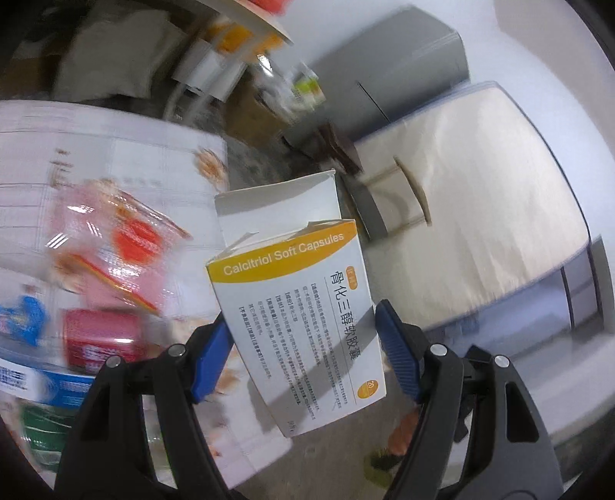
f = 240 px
farther from camera: pixel [300, 326] or pixel [117, 338]?
pixel [117, 338]

In three-dimensional space, how far apart are pixel [399, 398] and pixel [407, 271], in metres?
1.09

Work out how far pixel [406, 129] is from pixel [117, 338]. I need it in metres.
1.89

Is pixel [406, 129] at less than 0.6 m from the camera? True or false?
false

What depth would a depth sensor at the camera report for pixel [190, 300], in metres?
0.29

Based on this photo, what's the distance between pixel [300, 326] and pixel [190, 300], in metres?
0.24

Work out how far pixel [395, 295] is from the camera's viewpoint. I need it in metres.
1.43

From the viewpoint of this shot, is pixel [399, 398] under 0.8 m away? True or false?
false

